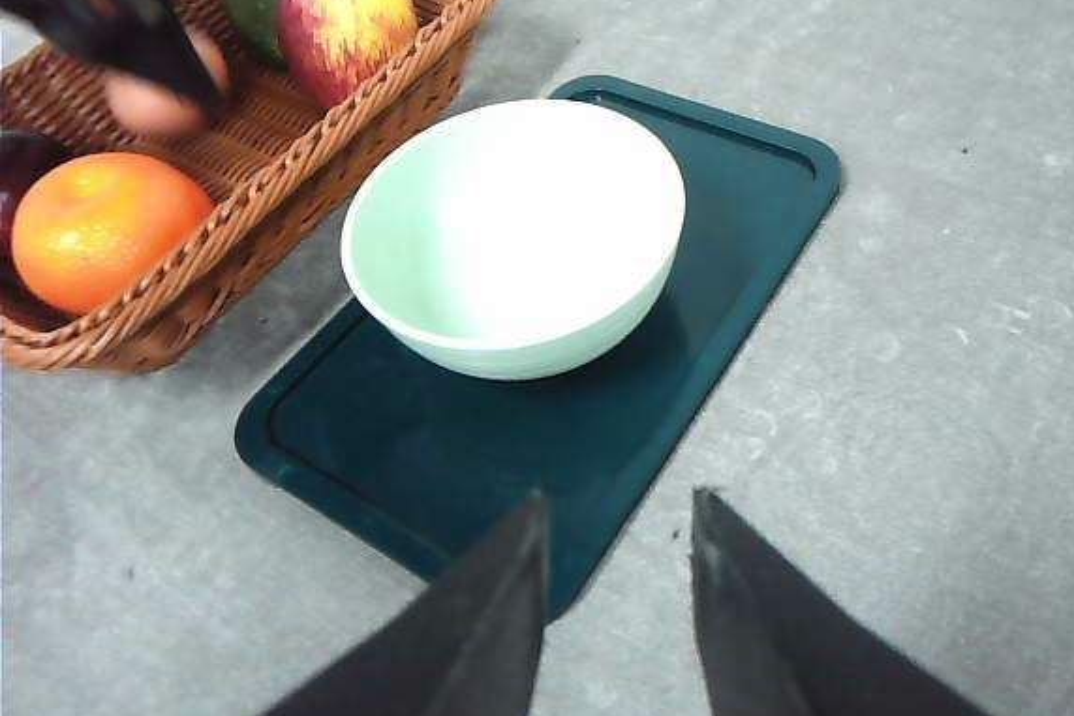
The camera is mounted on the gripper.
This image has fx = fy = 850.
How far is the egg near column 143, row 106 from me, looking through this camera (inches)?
16.2 inches
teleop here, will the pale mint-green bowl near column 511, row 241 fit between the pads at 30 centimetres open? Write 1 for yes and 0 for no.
1
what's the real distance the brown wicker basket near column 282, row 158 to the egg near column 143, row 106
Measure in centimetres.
10.2 centimetres
